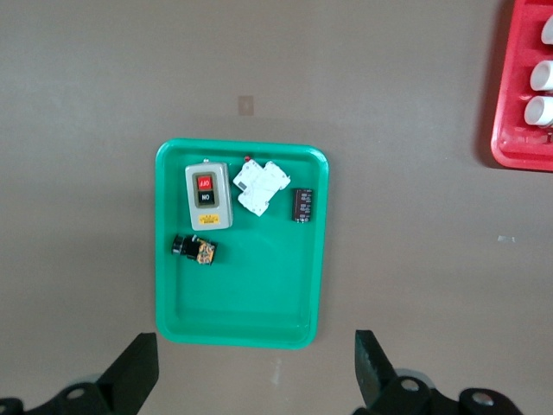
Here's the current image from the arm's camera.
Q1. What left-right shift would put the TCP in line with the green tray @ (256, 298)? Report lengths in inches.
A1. 1.2in to the left.

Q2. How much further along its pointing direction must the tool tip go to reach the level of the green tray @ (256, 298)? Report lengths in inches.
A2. 15.5in.

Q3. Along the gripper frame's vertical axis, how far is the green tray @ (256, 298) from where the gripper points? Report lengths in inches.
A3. 4.8in down.

